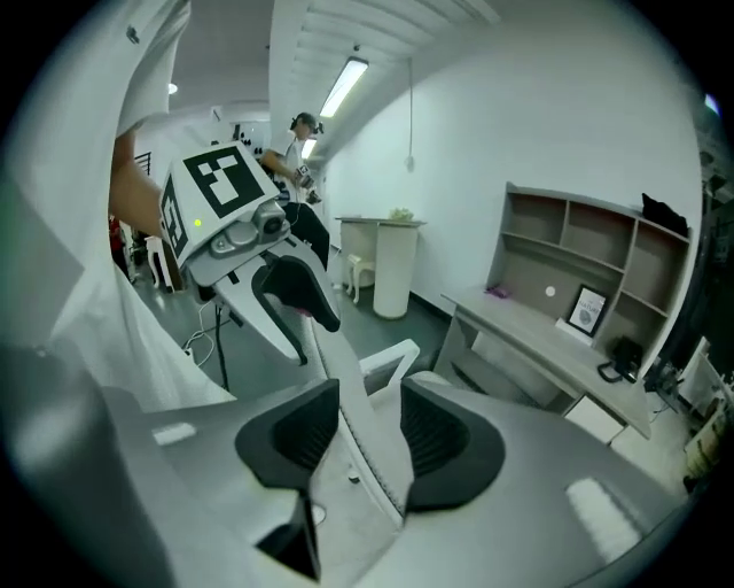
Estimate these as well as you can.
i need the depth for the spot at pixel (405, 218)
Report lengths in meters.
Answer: 1.228 metres.
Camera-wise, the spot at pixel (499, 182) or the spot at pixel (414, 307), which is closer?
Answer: The spot at pixel (499, 182).
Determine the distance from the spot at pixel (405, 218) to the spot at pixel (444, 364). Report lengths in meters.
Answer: 1.055 metres.
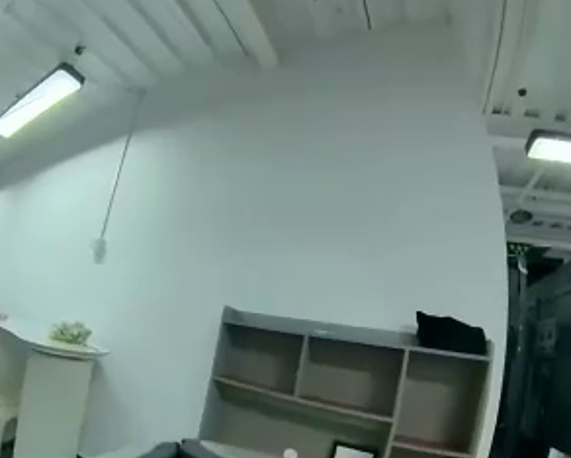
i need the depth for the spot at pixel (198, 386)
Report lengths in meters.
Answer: 1.073 metres.
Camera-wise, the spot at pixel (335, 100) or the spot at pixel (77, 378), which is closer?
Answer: The spot at pixel (77, 378).
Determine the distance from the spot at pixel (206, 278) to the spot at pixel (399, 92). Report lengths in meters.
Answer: 1.220 metres.
